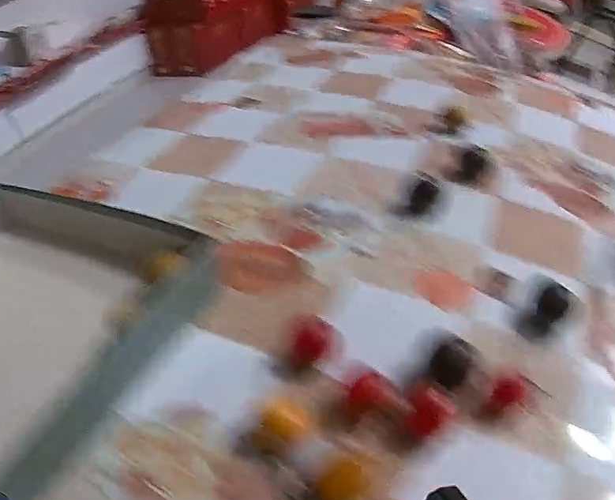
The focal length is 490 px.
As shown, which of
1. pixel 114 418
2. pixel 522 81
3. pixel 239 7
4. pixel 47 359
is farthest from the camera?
pixel 239 7

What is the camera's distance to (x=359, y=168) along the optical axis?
0.350 m

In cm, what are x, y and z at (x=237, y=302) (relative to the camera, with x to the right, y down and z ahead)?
(-3.6, 2.7, 24.8)

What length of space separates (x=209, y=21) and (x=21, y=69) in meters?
0.867

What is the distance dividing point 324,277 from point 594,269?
17.2 centimetres

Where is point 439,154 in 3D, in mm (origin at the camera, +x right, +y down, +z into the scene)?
(104, -77, 368)

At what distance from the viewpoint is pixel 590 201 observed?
324 mm

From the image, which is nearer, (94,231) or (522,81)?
(94,231)

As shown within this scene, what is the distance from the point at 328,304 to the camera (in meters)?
0.245

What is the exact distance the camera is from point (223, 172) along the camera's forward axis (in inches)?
13.89

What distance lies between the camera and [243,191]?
0.331 m

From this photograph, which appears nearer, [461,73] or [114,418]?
[114,418]

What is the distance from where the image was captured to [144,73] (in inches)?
87.07

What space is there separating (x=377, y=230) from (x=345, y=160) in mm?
88

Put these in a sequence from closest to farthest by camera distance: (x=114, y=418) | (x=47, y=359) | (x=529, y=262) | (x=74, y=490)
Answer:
(x=74, y=490) → (x=114, y=418) → (x=47, y=359) → (x=529, y=262)

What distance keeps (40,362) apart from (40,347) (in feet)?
0.035

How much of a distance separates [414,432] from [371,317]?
70 millimetres

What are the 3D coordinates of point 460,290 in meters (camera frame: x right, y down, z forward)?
(0.082, 0.018, 0.251)

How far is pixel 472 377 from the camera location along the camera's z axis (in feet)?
0.626

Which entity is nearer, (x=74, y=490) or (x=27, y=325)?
(x=74, y=490)

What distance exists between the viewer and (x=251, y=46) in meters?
2.476

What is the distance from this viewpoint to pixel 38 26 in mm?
1699

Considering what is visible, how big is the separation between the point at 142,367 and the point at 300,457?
83 mm
